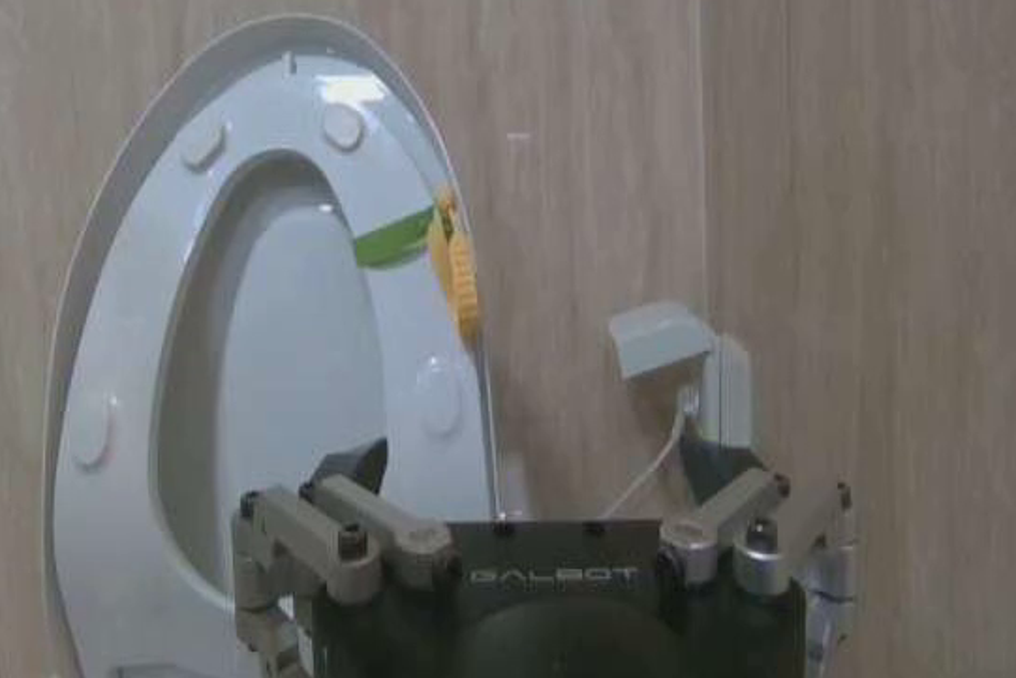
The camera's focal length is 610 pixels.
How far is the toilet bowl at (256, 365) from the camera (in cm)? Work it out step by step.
True size ≈ 37.9 cm
Opposite edges: (51, 357), (484, 375)
Apparent size = √((484 - 51)² + (375 - 357)²) = 433 px
Depth = focal length × true size / apparent size = 610 × 37.9 / 433 = 53.4 cm
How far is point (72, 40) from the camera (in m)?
0.82
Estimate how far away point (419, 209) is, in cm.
52.7
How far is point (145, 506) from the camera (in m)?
0.51
